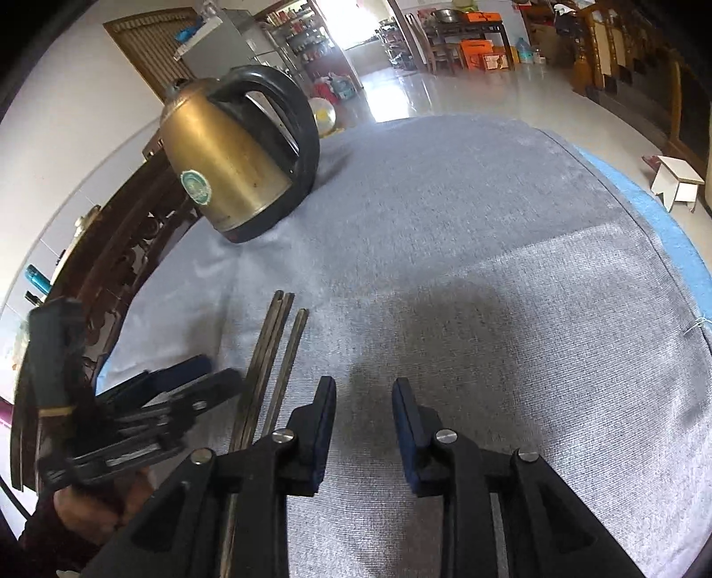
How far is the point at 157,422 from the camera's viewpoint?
0.355 feet

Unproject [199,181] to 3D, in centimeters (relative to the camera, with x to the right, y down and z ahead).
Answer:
(-17.8, -14.6, 23.8)

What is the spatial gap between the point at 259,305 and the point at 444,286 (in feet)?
0.520

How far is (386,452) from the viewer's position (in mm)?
131

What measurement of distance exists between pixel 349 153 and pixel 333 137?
0.113m

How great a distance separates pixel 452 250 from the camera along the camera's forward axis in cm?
18.0

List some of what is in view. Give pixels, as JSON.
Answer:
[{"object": "carved wooden chair", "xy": [116, 276]}]

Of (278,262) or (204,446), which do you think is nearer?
(204,446)

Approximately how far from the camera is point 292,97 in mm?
189

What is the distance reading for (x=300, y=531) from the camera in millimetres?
120

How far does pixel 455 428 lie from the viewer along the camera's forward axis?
12.3 centimetres

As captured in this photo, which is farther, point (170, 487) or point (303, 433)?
point (303, 433)

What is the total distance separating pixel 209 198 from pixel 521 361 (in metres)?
0.328

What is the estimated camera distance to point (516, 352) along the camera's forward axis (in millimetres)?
129

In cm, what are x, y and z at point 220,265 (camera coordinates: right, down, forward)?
(-17.7, -6.1, 31.0)

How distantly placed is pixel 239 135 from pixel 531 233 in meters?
0.284

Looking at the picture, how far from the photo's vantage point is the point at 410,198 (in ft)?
0.746

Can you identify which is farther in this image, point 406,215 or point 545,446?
point 406,215
